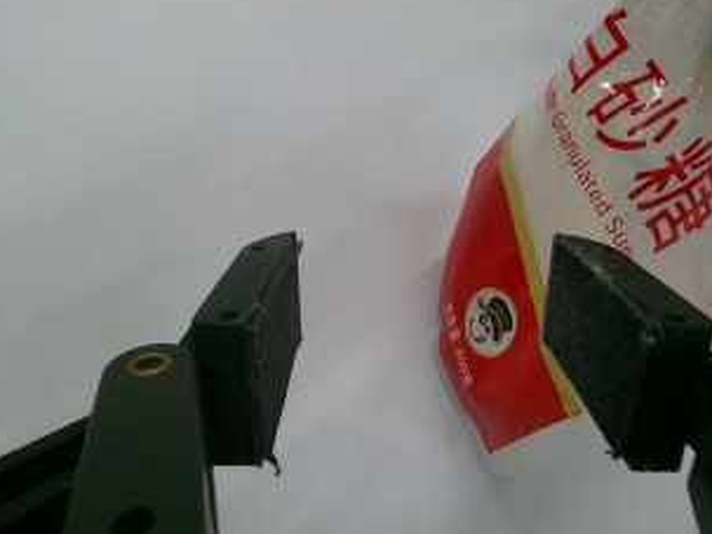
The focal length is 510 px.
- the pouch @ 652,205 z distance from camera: 0.121 meters
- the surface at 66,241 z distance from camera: 0.187 meters
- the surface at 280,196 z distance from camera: 0.219 meters
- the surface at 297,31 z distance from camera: 0.277 meters
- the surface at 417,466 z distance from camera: 0.175 meters
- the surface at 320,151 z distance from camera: 0.237 meters
